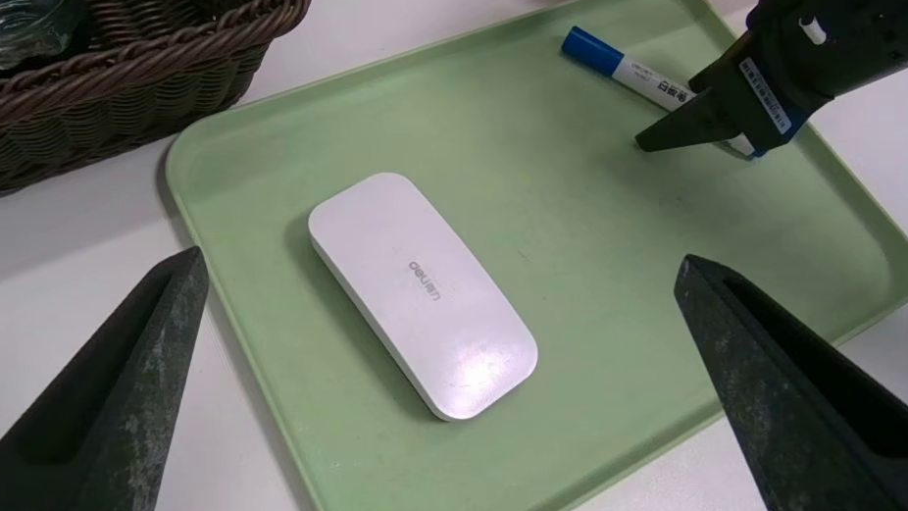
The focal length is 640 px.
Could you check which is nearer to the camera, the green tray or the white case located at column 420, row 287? the white case
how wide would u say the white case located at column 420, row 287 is 62 millimeters
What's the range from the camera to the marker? 399 millimeters
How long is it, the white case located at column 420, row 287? 128 millimeters
